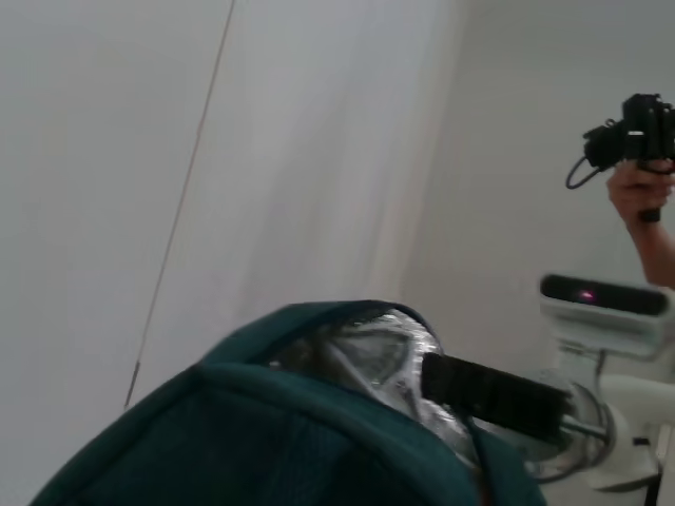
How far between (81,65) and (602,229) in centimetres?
120.4

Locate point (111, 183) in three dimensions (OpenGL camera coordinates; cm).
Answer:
(-17.0, 5.6, -50.0)

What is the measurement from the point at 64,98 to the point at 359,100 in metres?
0.576

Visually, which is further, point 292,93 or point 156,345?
point 292,93

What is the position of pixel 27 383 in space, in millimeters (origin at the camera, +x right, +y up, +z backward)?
(-217, -91, -465)

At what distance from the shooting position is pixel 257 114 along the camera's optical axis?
0.687m

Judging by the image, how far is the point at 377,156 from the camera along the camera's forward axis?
1.094m

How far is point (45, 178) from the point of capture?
44.1cm

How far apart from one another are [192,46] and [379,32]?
1.582 ft

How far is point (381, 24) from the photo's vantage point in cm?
97.6

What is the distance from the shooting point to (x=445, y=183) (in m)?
1.489

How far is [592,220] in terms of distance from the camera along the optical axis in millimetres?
1392

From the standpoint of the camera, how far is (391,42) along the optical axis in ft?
3.416

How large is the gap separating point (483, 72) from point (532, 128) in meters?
0.177

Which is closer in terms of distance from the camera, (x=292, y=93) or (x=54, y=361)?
(x=54, y=361)

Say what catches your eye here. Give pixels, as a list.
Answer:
- teal fabric (263,422)

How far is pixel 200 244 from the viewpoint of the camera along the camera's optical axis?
63.6 centimetres
